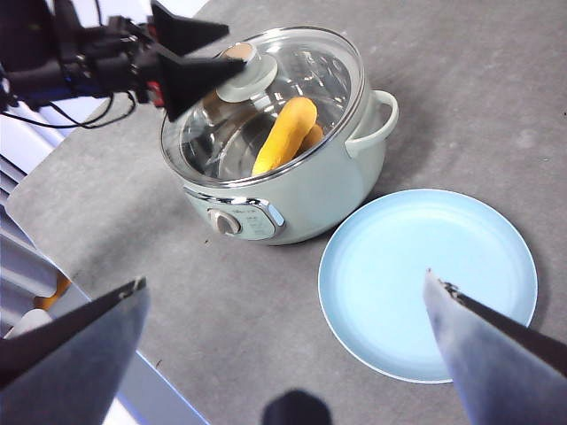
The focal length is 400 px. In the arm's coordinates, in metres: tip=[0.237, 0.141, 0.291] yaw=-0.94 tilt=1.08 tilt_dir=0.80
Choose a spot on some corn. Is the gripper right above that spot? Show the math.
Corn: pixel (283, 134)
Going straight down, the gripper lands: below the image
Gap right in the image ≈ -0.064 m
Gap up in the image ≈ 0.306 m
Image right, in the arm's axes = (cos(yaw), sin(yaw)) = (cos(-0.94), sin(-0.94)) = (0.590, -0.808)
Image up, in the arm's axes = (-sin(yaw), cos(yaw)) = (0.808, 0.590)
Move = gap right * image right + gap up * image up = -0.064 * (0.590, -0.808) + 0.306 * (0.808, 0.590) = (0.209, 0.232) m
Goal = tip + move = (0.237, 0.141) + (0.209, 0.232) = (0.446, 0.373) m
Distance to move = sqrt(0.209^2 + 0.232^2) = 0.312 m
Lined up (within 0.02 m)? 0.312 >= 0.02, so no
